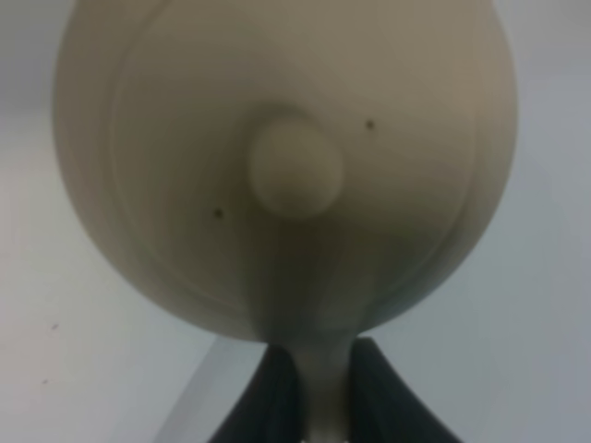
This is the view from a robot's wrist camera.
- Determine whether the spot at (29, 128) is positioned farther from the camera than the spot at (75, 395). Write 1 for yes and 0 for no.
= 0
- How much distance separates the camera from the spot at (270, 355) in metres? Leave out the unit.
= 0.108
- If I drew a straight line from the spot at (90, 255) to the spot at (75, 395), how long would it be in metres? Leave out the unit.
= 0.168
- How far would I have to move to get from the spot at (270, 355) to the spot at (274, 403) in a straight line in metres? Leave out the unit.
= 0.018
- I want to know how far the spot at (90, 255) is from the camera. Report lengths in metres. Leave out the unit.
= 0.263
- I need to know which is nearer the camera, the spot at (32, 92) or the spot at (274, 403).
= spot at (274, 403)
